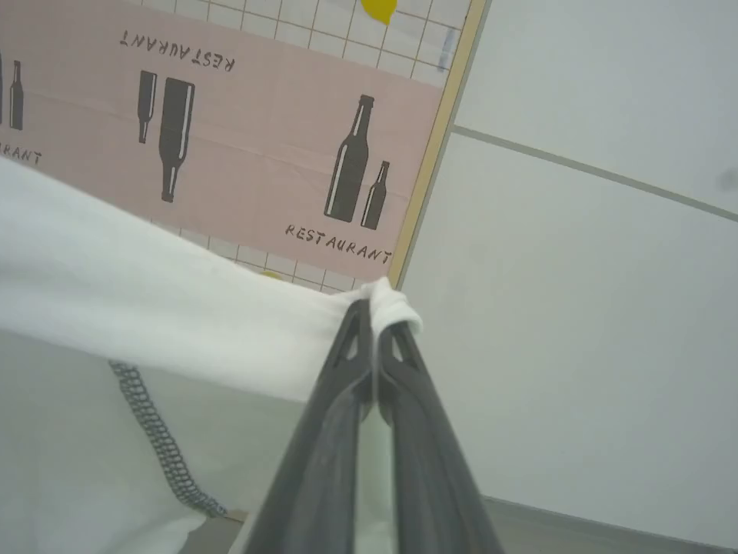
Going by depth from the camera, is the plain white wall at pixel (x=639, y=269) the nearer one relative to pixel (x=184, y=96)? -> no
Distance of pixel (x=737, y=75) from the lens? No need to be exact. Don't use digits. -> sixty-six centimetres
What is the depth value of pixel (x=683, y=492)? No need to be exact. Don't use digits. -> ninety-two centimetres
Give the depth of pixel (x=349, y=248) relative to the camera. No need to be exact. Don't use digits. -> sixty centimetres
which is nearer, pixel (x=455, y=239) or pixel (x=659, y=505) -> pixel (x=455, y=239)
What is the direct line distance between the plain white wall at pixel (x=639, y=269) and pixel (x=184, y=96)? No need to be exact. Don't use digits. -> eighty-nine centimetres
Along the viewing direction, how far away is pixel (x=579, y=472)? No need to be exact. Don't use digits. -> ninety-one centimetres
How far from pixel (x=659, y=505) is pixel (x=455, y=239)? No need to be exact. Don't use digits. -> eighty-seven centimetres
